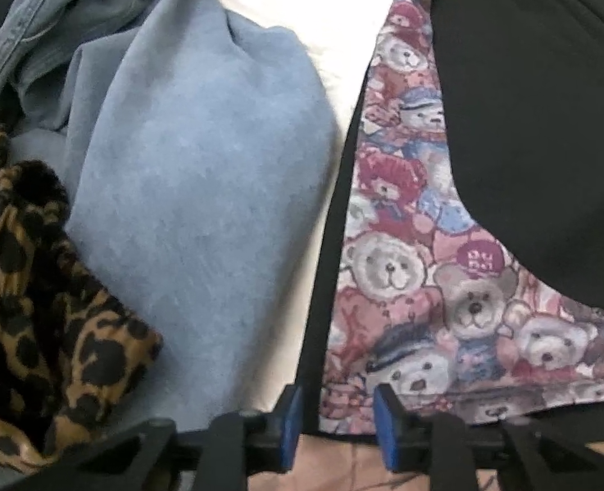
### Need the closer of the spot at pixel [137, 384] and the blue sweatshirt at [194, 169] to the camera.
The spot at pixel [137, 384].

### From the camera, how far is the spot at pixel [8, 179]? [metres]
0.175 m.

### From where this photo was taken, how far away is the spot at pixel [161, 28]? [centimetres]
27.2 cm.

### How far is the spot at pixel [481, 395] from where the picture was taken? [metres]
0.176 m.

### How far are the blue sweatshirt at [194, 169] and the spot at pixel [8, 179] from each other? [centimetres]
10.4 cm.

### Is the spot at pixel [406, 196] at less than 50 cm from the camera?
Yes.

